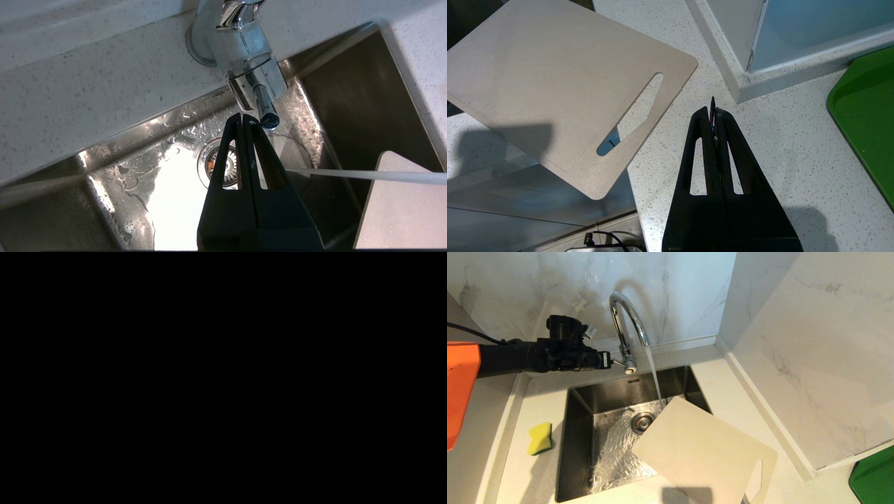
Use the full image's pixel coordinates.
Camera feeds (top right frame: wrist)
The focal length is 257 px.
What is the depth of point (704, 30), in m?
0.394
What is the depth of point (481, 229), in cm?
62.1
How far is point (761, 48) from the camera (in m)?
0.269
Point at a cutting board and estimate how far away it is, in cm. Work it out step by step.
Pixel: (552, 80)
Opposite edges: (511, 143), (599, 15)
Size in pixels = √((599 − 511)² + (143 − 15)²) = 155 px
Physical size ≈ 24.6 cm
Distance = focal length × physical size ÷ size in pixels = 257 × 24.6 ÷ 155 = 40.8 cm
